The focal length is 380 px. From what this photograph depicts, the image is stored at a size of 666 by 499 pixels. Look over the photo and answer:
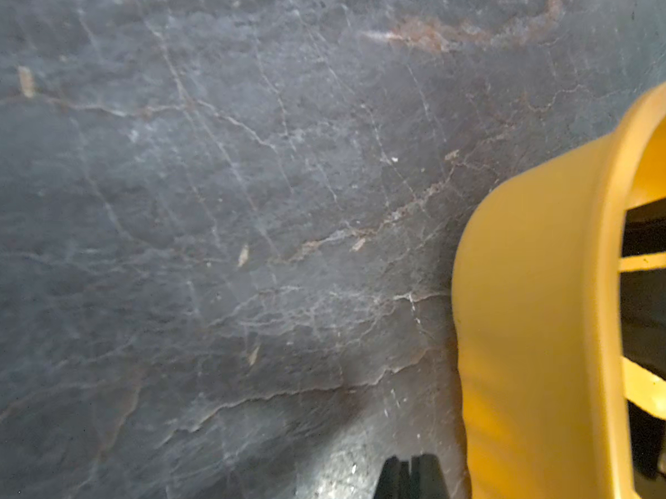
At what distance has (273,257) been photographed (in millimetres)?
109

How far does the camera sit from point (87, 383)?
0.094 m

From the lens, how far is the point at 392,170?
123mm

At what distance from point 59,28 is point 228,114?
0.035 meters

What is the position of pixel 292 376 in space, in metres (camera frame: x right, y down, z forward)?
(-0.010, 0.034, 0.108)

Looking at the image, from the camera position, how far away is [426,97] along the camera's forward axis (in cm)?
12.9

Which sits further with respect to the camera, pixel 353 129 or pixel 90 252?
pixel 353 129

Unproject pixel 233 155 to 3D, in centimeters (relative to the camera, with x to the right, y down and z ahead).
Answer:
(-2.5, -2.3, 10.7)

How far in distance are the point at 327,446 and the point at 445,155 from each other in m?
0.097

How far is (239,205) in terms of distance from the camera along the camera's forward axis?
0.351ft

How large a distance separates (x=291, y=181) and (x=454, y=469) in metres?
0.106

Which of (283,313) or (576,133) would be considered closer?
(283,313)

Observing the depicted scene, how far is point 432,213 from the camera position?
0.416 ft

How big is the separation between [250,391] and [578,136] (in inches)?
6.52

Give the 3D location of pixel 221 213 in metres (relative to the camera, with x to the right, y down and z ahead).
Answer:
(-0.028, -0.008, 0.105)

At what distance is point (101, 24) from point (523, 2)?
147mm

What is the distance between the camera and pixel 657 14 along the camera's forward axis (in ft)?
0.604

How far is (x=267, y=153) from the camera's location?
11.0 centimetres

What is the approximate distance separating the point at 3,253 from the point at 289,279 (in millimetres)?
58

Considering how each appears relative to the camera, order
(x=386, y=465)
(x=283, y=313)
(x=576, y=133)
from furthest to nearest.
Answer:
1. (x=576, y=133)
2. (x=283, y=313)
3. (x=386, y=465)

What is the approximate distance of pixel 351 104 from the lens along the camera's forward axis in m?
0.119

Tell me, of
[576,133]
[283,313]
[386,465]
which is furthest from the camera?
[576,133]
